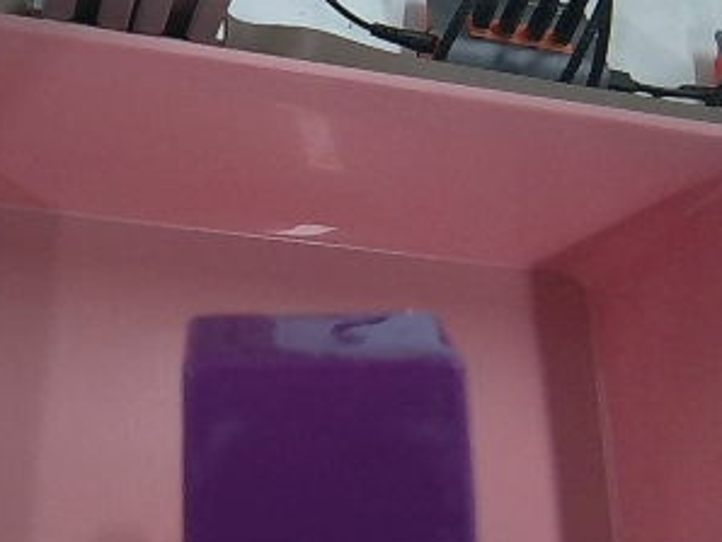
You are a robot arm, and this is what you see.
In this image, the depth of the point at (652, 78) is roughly 64.7 cm.
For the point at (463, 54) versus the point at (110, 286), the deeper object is the point at (463, 54).
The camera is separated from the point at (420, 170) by 37.2 cm.
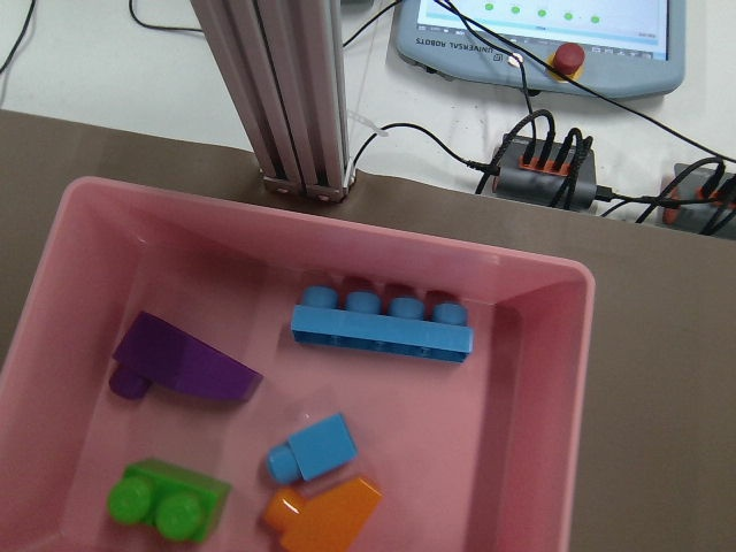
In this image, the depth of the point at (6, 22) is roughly 60.3 cm.
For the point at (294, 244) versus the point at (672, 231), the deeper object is the point at (672, 231).
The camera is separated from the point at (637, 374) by 39.7 cm.
